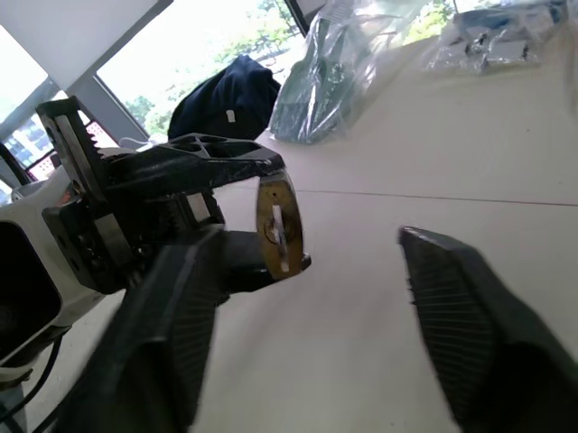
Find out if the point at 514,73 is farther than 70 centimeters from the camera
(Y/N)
N
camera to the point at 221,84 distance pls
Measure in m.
0.960 meters
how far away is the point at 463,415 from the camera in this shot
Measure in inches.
2.7 inches
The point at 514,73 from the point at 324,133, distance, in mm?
231 millimeters
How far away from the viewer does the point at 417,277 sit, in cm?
9.1 centimeters
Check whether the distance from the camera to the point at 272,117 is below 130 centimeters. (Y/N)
Y
